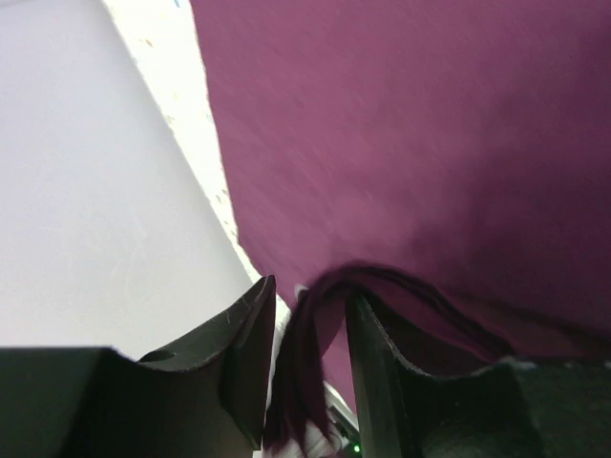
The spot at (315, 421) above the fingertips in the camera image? No
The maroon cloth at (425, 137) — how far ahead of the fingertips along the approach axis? Around 1.8 inches
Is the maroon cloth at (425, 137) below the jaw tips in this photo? No
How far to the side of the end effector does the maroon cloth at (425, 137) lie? Right: 1.9 inches
